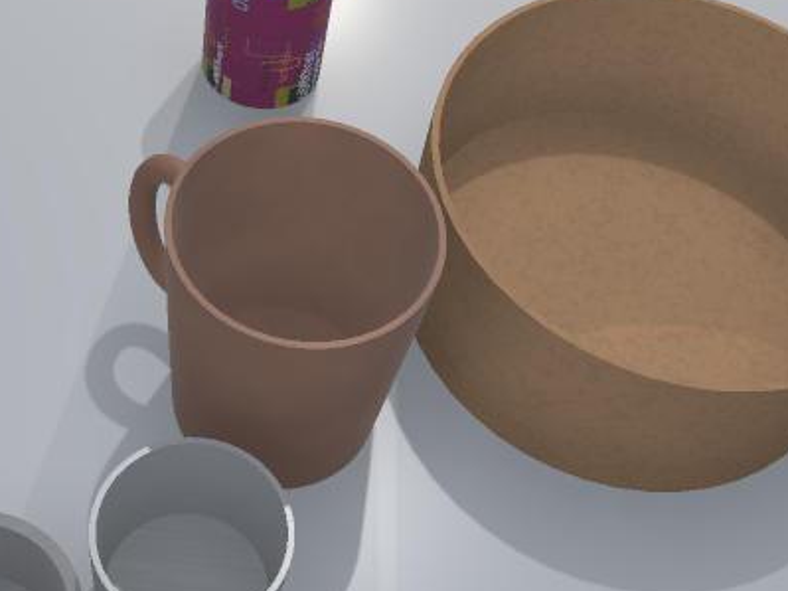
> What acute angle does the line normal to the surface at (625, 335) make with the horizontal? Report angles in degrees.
About 90°.
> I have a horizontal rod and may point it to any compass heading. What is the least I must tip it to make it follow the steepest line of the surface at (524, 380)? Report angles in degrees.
About 89°.
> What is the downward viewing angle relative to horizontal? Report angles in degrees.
About 56°.
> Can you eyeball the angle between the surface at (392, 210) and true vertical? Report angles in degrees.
About 3°.
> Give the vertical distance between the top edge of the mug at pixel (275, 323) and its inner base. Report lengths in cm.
About 11 cm.
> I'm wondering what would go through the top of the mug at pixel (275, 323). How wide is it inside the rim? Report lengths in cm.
About 9 cm.
